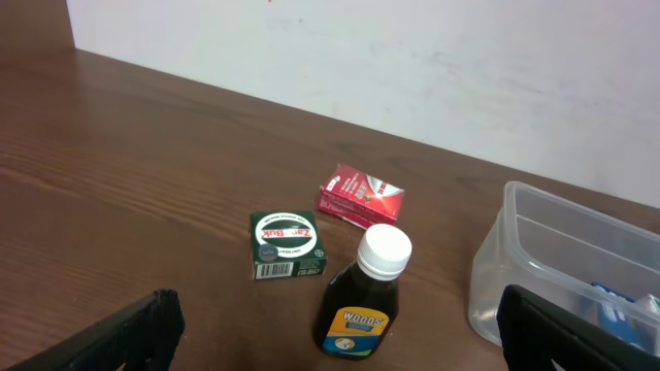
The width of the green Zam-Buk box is 6.2 centimetres.
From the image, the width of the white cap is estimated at 2.8 centimetres.
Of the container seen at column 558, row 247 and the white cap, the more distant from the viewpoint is the container.
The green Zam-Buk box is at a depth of 28.7 centimetres.
